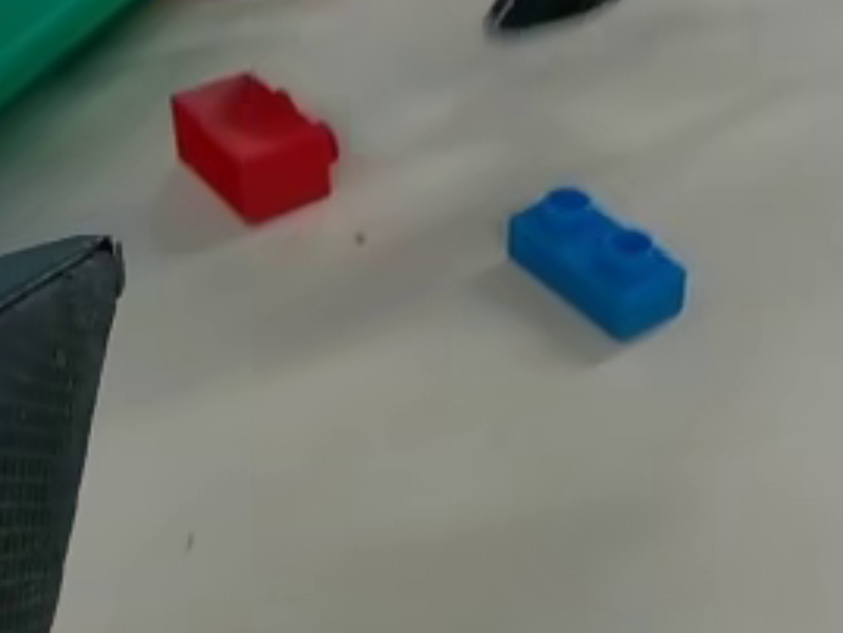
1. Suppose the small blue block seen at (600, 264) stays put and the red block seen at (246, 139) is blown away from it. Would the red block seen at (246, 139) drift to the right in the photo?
No.
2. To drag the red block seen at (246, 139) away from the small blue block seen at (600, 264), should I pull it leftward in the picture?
Yes.
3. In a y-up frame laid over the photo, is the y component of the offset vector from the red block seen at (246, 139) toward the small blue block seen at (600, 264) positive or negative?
Negative.
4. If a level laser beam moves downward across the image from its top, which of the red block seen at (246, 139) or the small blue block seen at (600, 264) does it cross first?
The red block.
